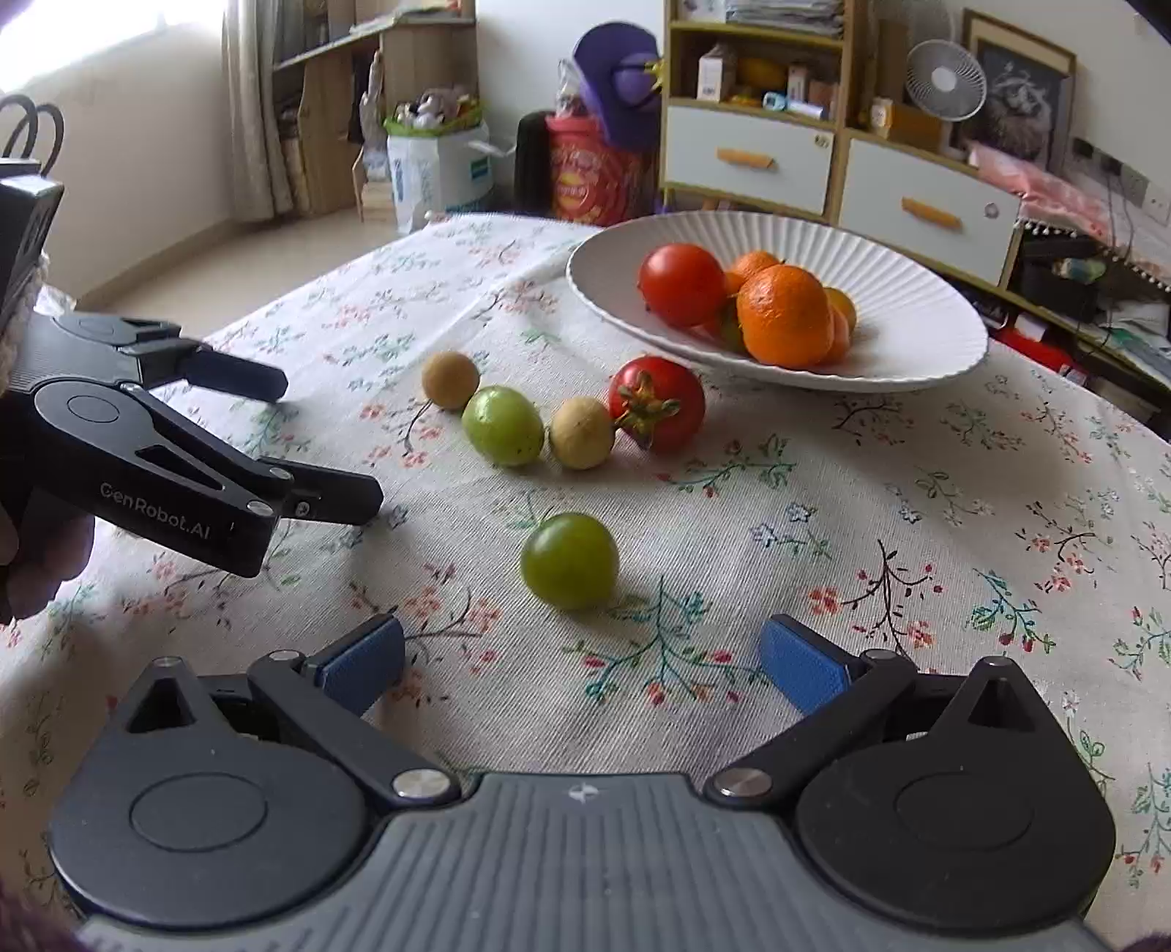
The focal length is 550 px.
> is the red tomato at (656,398) thinner than 0.088 meters across
yes
> I want to know how far the white ribbed bowl at (916,335) is from the camera.
0.223 meters
> how far is the green fruit at (502,425) from the red tomato at (656,398) in real life
0.054 meters
